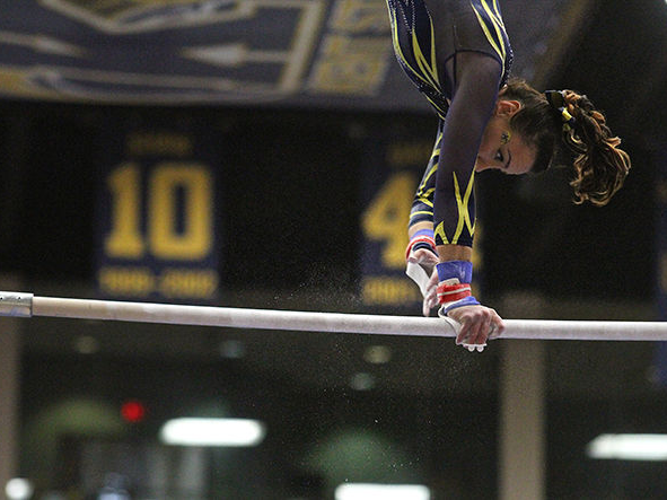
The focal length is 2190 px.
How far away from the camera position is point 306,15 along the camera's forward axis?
11249 millimetres

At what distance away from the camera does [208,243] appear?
13911 millimetres

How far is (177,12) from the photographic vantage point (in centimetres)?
1127

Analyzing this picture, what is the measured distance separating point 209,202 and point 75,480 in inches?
112

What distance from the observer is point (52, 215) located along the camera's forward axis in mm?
14460

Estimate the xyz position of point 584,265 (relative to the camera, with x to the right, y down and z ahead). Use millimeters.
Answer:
(1652, 104, 14430)

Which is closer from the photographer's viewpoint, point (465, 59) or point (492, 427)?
point (465, 59)

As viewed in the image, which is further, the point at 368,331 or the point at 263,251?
the point at 263,251

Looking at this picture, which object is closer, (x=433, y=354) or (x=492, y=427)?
(x=433, y=354)

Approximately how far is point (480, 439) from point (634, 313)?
1.43m

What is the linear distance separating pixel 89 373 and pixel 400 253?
12.0ft

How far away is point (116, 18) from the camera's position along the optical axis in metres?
11.4

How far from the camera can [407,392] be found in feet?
47.6

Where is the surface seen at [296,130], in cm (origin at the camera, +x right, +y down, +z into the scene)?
(-24, -76, 1396)

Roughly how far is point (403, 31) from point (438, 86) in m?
0.18

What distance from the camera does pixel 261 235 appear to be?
13568mm

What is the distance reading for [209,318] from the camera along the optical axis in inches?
217

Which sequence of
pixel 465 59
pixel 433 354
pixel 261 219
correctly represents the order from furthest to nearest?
pixel 261 219
pixel 433 354
pixel 465 59

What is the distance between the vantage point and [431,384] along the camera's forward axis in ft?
41.8

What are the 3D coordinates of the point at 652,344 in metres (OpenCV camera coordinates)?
(2.27, 0.67, 15.55)

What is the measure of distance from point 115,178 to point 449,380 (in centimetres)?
385

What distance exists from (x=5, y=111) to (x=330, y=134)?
6.87 ft

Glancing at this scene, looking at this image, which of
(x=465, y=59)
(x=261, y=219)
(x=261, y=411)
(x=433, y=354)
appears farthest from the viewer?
(x=261, y=411)
